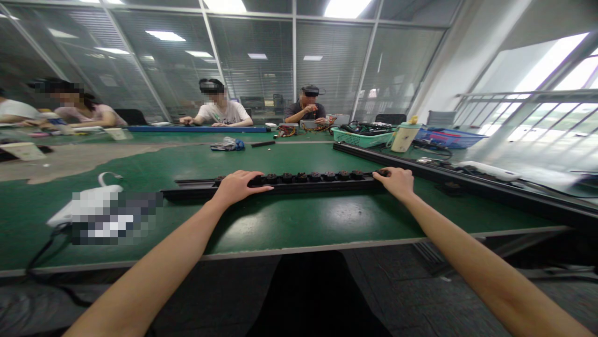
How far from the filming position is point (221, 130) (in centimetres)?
121.7

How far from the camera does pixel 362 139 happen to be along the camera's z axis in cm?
82.3

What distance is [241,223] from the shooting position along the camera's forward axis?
0.318 m

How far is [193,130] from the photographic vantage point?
121.3 centimetres

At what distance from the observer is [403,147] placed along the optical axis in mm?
746

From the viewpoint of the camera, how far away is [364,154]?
0.697 metres

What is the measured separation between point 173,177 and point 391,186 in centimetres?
67.7

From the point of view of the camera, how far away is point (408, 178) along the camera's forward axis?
375 mm

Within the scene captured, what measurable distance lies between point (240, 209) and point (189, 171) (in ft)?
1.150

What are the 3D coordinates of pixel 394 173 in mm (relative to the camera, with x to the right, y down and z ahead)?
(244, 1, 381)

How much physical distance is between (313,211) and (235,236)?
17.9 cm

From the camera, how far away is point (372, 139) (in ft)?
2.774

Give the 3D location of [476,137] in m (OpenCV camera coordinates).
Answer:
(1.043, -0.281, 0.863)

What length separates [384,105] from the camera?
500.1 centimetres

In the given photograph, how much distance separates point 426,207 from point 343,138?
2.331ft

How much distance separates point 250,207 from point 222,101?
1765mm

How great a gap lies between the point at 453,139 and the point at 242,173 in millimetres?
1160

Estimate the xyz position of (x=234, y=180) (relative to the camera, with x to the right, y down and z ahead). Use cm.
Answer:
(-15.7, 2.2, 34.1)
